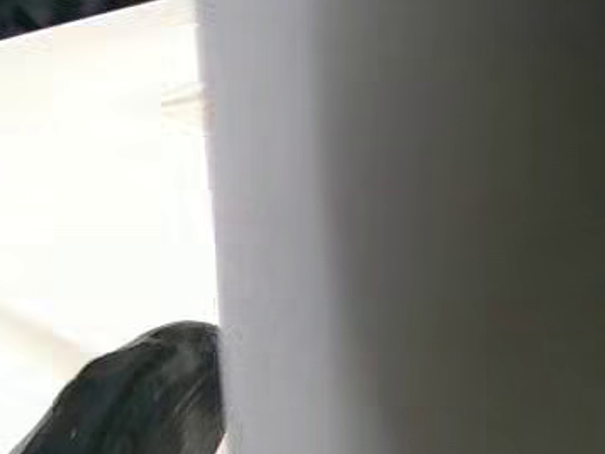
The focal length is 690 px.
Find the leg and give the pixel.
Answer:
[548,273]

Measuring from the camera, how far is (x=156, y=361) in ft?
0.247

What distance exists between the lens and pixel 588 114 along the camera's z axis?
4.4 cm

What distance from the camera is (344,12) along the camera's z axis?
7.8cm

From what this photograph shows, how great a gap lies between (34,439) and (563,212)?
0.056m

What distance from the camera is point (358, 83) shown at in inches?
2.86

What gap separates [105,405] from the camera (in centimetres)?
6.8

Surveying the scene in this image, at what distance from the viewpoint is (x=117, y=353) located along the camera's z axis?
0.275 feet

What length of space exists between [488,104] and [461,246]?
0.035 ft

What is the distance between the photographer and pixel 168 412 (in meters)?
0.072

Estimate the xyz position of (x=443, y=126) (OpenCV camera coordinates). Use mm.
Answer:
(11, -8, 52)

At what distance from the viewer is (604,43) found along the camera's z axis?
0.043 m

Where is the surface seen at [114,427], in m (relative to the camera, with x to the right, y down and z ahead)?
(-0.018, 0.019, 0.066)
